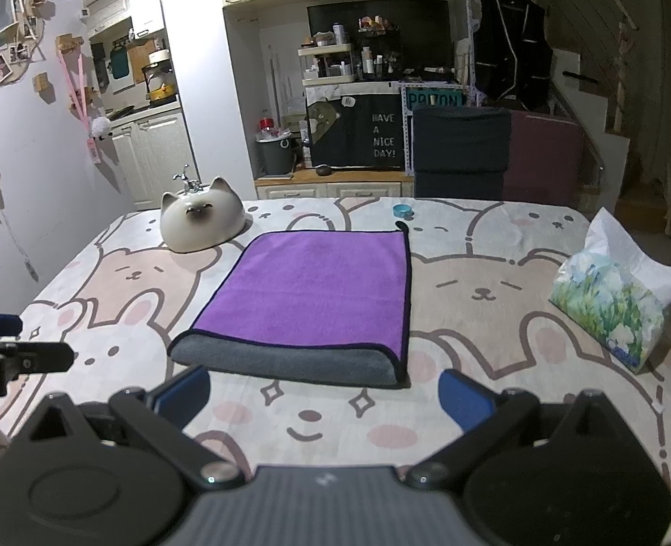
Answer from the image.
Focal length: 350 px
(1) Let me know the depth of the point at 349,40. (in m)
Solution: 1.89 metres
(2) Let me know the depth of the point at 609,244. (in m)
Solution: 0.37 metres
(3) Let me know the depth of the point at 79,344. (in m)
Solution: 0.46 metres
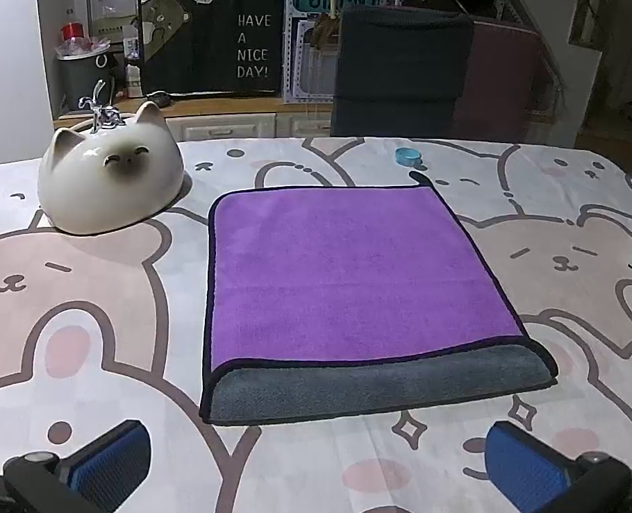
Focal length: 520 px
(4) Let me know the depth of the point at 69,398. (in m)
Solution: 0.37 metres
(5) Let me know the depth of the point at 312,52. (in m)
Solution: 2.11 metres
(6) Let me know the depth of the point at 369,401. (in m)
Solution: 0.39 metres
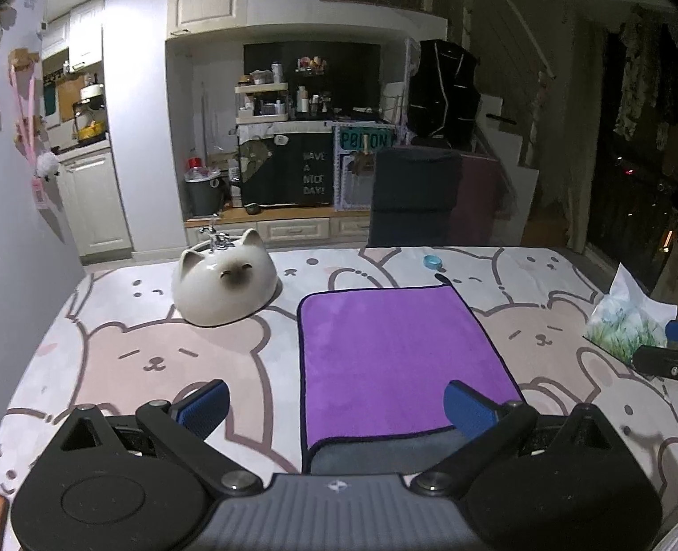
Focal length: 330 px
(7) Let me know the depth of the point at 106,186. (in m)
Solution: 1.81 metres
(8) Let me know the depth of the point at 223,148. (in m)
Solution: 2.27 metres
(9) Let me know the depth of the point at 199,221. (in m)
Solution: 2.09 metres
